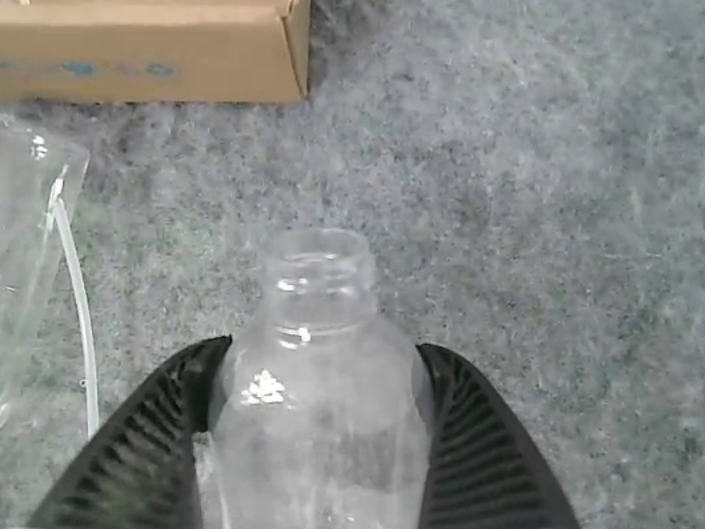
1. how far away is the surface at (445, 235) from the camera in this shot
18.6 cm.
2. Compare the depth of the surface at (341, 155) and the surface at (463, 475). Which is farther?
The surface at (341, 155).
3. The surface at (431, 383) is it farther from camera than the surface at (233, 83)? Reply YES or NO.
NO.
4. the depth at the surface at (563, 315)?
18.3 cm.
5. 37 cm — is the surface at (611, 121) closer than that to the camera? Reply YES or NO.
YES.
